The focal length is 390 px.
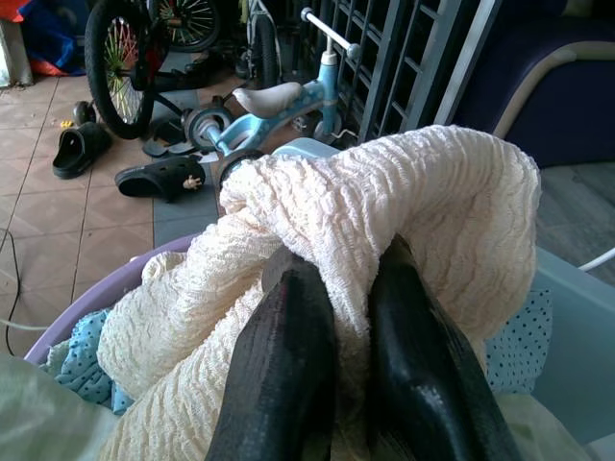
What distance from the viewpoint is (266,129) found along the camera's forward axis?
1.189m

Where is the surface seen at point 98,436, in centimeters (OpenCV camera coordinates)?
(-11.3, 11.4, 21.1)

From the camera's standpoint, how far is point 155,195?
3.867 feet

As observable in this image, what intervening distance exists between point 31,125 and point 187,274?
1.612m

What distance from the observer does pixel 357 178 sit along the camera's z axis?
0.080 meters

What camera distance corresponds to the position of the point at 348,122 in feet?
4.492

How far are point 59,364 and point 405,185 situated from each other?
0.244m

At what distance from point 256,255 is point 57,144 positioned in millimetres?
1498

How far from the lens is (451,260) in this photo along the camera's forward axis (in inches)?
4.17

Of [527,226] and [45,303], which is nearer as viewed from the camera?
[527,226]

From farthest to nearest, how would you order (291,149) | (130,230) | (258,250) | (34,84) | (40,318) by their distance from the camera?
(34,84) > (130,230) > (40,318) > (291,149) > (258,250)

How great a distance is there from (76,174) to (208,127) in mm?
435

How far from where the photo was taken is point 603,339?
27.5 centimetres

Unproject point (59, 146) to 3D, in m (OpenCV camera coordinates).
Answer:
(-0.784, -0.258, 1.223)

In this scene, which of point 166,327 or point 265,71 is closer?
point 166,327

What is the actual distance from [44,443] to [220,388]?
165 mm

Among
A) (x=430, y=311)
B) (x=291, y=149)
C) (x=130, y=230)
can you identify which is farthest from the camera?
(x=130, y=230)

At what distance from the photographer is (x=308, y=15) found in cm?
119.4

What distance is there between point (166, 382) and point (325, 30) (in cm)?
120.9

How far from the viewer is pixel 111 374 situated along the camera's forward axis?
0.646 ft

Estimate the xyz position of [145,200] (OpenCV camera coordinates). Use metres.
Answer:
(-0.486, -0.083, 1.169)

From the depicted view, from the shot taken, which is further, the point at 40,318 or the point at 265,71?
the point at 265,71

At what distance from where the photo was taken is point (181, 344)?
0.420 ft
